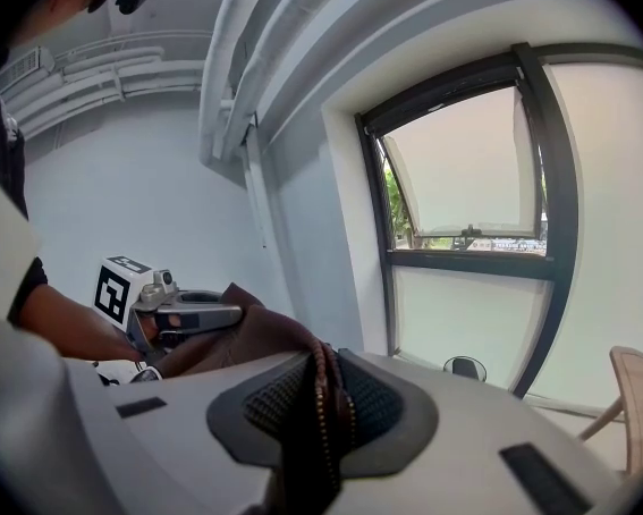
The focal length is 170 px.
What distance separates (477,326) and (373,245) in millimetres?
784

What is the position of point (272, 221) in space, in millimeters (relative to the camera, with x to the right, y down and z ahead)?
(-382, -282, 1314)

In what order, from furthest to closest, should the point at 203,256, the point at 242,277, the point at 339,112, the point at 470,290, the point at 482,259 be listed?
the point at 242,277
the point at 203,256
the point at 339,112
the point at 470,290
the point at 482,259

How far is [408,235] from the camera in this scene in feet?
3.782

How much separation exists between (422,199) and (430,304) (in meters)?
0.683

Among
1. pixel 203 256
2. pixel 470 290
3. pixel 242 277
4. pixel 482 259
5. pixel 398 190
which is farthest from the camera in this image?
pixel 242 277

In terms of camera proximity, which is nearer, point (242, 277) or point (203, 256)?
point (203, 256)

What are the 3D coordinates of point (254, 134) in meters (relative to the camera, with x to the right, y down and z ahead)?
(-0.510, -0.943, 1.122)

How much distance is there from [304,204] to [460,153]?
3.251ft

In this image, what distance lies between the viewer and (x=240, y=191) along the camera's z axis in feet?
5.163

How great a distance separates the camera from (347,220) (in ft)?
2.888

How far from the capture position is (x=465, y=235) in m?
0.880

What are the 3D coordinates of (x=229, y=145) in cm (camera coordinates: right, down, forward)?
(-75.4, -92.5, 119.3)

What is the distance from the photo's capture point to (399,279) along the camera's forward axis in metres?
1.098

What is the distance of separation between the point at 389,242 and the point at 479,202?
580mm

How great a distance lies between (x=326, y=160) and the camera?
0.854m

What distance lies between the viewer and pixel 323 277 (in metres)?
1.194

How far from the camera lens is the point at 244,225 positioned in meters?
1.617

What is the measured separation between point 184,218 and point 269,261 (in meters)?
0.896

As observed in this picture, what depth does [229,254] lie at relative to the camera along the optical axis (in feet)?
5.100

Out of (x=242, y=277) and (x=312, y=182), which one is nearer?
(x=312, y=182)

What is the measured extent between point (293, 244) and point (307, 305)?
1.935ft

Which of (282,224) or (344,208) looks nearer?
(344,208)
